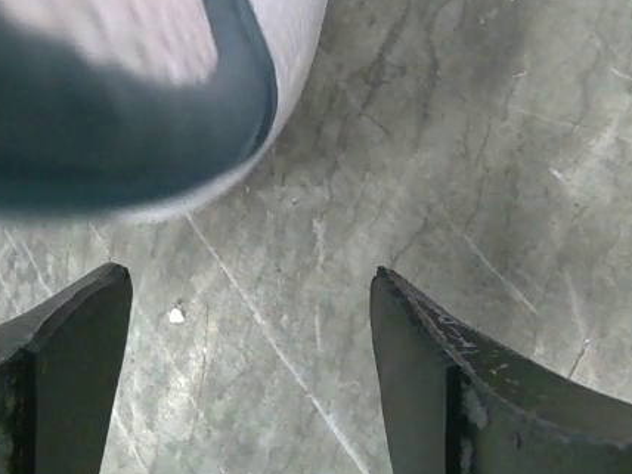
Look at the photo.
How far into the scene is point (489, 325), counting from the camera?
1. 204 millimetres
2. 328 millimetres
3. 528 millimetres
1
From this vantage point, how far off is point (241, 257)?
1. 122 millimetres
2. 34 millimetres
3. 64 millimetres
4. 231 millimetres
4
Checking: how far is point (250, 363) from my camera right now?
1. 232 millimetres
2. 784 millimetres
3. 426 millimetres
1
